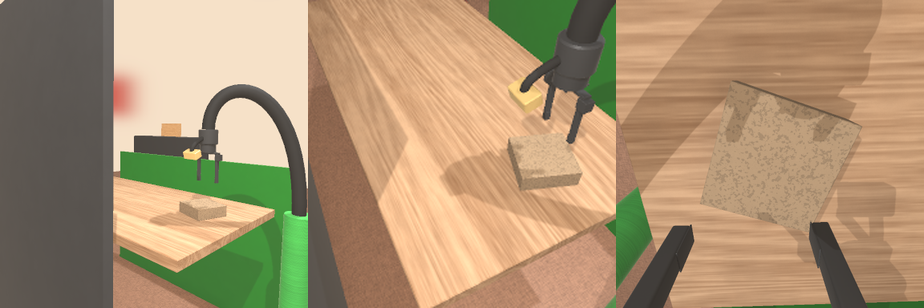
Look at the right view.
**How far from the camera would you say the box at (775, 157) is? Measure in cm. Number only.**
17

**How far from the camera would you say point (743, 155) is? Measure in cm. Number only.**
17

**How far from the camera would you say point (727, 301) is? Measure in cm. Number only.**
29

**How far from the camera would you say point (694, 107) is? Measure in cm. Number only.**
19

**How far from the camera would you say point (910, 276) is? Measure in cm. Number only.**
28

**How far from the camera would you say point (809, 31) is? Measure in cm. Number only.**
17

